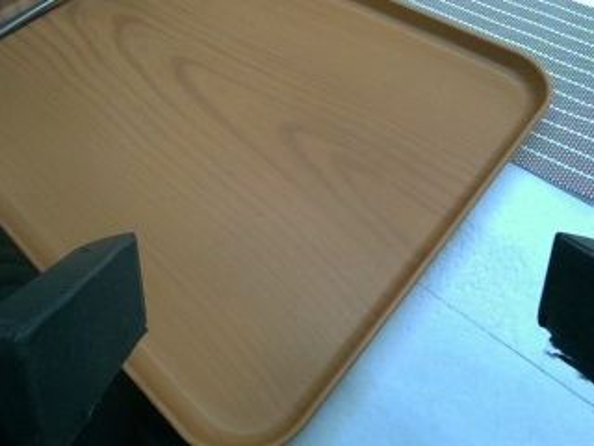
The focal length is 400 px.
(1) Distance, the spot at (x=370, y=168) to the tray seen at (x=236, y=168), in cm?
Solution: 7.3
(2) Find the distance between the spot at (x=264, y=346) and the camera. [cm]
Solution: 17.7
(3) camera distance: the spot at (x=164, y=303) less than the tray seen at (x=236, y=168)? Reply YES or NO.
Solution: YES
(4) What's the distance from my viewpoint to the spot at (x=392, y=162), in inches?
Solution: 8.5
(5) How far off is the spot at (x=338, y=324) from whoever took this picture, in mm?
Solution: 179
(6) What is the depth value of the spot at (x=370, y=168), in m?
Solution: 0.217
